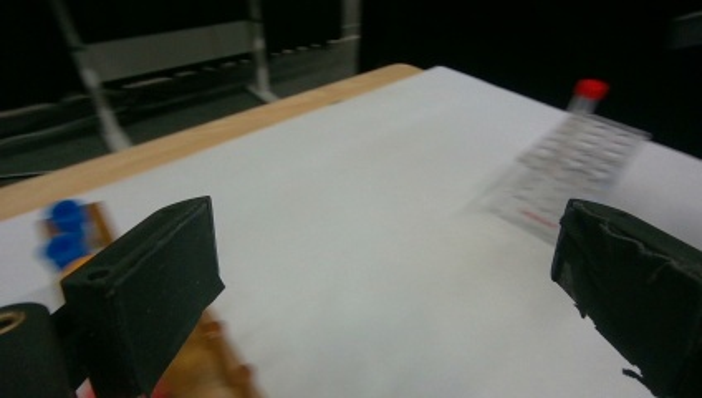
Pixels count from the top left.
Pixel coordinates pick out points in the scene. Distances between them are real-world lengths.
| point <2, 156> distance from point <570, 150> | 198 cm |
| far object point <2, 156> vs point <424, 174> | point <2, 156> |
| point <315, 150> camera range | 47 cm |
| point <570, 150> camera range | 36 cm |
